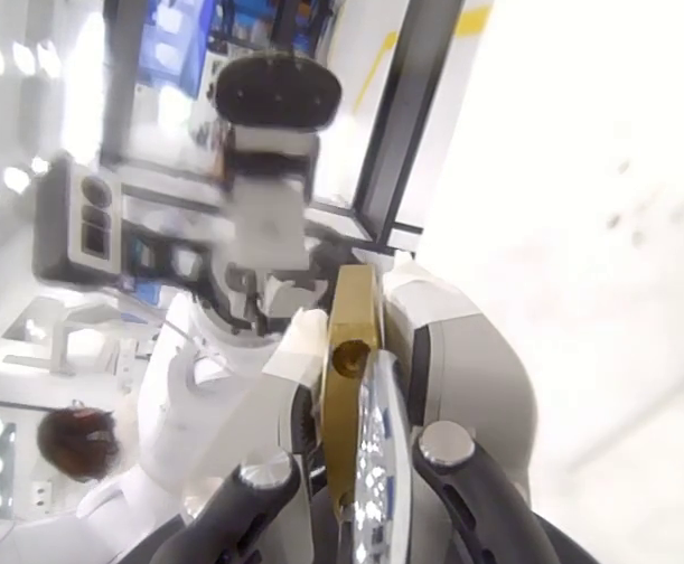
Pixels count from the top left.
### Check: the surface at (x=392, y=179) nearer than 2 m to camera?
Yes

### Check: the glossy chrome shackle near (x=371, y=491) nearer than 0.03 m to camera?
No

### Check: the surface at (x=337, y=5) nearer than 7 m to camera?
Yes

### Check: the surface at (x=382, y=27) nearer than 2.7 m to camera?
No

